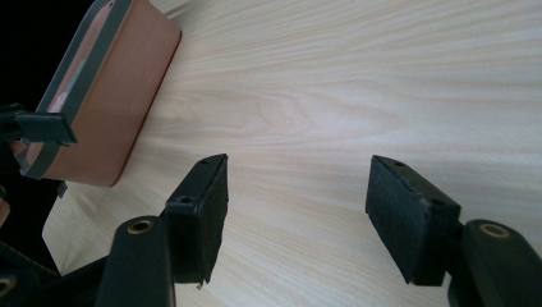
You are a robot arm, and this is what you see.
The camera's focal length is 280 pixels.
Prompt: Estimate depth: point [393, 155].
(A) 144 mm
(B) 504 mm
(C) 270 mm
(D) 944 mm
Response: (A) 144 mm

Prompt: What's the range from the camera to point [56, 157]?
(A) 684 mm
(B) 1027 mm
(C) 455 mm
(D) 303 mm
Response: (D) 303 mm

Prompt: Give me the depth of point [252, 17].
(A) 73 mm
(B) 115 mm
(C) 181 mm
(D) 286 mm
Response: (D) 286 mm

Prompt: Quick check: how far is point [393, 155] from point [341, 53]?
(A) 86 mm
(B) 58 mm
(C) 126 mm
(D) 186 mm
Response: (A) 86 mm

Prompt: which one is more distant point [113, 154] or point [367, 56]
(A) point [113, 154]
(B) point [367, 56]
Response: (A) point [113, 154]

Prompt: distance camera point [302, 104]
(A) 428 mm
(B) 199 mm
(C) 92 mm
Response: (B) 199 mm

